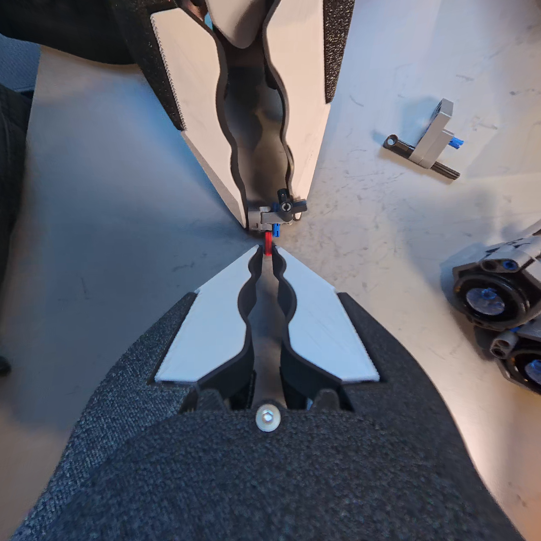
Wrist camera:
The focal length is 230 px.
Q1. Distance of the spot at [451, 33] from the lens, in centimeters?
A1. 17.3 centimeters.

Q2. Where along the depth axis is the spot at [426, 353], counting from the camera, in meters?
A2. 0.142 meters.

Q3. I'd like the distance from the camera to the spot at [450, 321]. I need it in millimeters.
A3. 144 millimeters.

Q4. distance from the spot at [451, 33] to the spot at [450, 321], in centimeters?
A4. 21.7 centimeters.

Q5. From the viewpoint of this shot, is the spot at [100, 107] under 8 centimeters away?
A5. No.

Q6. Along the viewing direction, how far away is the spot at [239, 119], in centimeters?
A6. 17.1 centimeters.

